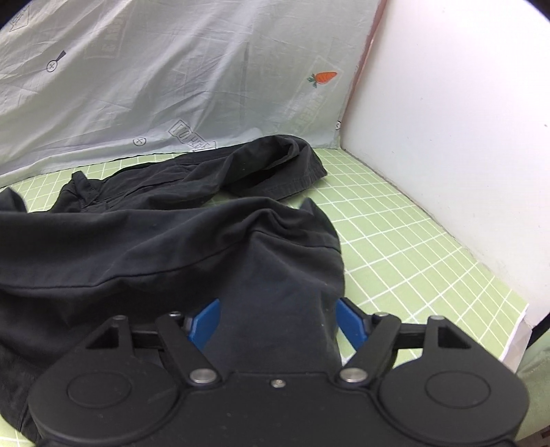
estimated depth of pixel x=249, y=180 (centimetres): 39.8
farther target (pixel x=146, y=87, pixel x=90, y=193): pixel x=146, y=87
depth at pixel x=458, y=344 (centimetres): 6.6
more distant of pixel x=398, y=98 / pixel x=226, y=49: pixel x=398, y=98
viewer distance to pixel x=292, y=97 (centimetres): 52.0
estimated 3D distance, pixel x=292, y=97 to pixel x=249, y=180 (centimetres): 27.0
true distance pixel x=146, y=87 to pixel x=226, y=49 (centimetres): 17.4
